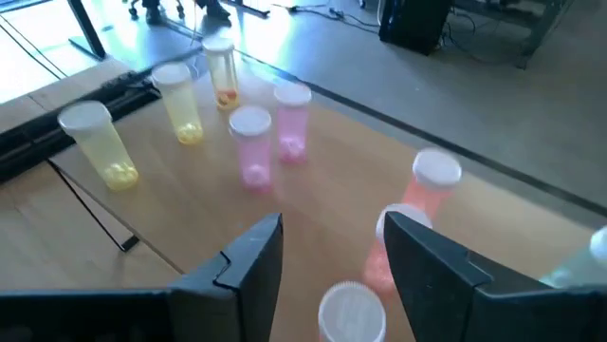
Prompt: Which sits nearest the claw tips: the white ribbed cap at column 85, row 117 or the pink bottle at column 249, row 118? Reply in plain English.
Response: Of the white ribbed cap at column 85, row 117 and the pink bottle at column 249, row 118, the manipulator's fingertips sit nearer to the pink bottle.

